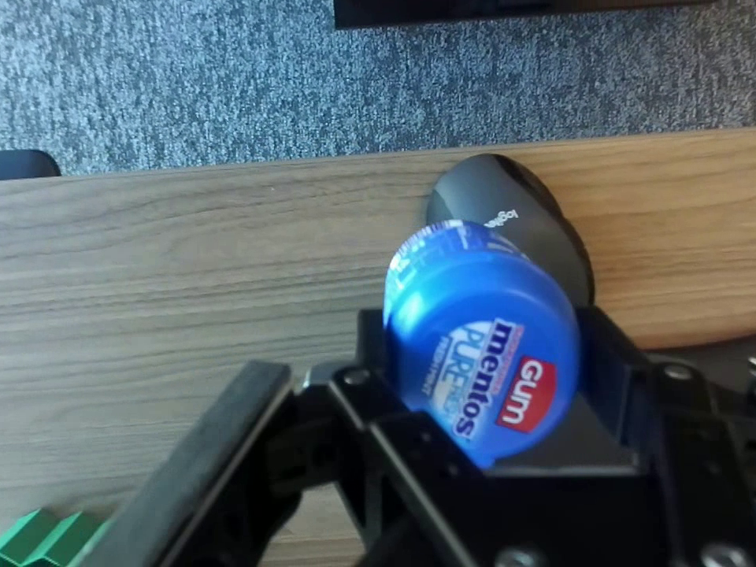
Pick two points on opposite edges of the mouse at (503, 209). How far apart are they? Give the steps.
Real size ≈ 8.3 cm
Edge pixels: (440, 176), (588, 255)
Size in pixels = √((588 − 440)² + (255 − 176)²) = 168 px
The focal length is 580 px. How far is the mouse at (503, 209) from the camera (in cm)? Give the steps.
Depth = focal length × real size / size in pixels = 580 × 8.3 / 168 = 28.7 cm
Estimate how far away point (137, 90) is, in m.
1.025
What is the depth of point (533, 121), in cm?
101.7
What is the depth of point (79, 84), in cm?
102.6
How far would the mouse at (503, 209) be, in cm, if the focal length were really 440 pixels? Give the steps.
Depth = focal length × real size / size in pixels = 440 × 8.3 / 168 = 21.7 cm
